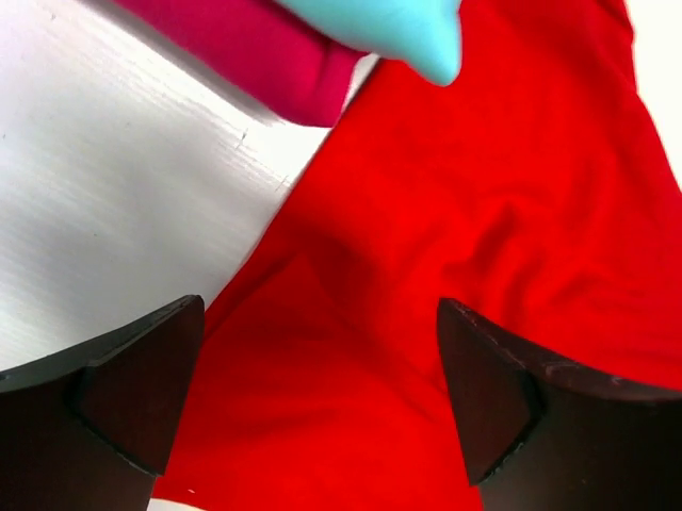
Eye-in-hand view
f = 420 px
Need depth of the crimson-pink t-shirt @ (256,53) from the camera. ~12.3 centimeters
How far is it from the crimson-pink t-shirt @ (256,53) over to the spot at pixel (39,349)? ~15.4 centimeters
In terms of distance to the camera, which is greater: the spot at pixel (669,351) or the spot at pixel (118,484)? the spot at pixel (669,351)
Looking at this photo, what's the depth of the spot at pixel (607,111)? ~21.1 centimeters
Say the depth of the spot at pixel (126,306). ~18.3 centimeters
